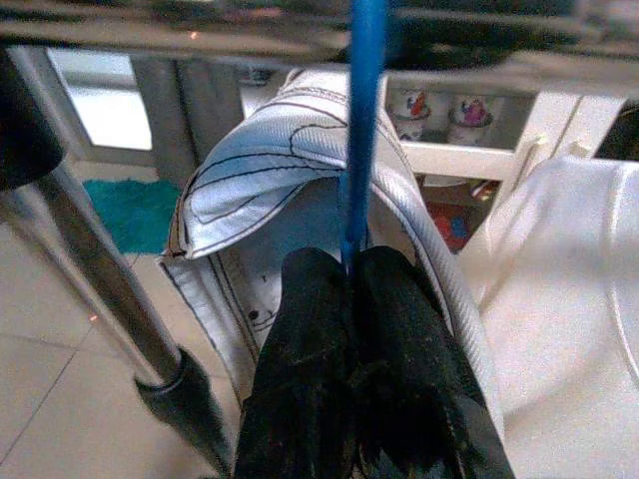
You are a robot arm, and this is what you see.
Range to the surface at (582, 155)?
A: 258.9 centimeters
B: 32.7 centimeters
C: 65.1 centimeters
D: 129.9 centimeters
C
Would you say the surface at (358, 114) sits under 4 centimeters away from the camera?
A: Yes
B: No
B
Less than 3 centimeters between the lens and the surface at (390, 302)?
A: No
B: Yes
A
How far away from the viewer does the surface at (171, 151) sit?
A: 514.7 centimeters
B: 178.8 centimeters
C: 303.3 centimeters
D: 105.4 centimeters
D
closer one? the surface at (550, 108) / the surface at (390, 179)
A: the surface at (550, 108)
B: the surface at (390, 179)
B
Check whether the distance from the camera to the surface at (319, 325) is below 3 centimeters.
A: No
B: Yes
A
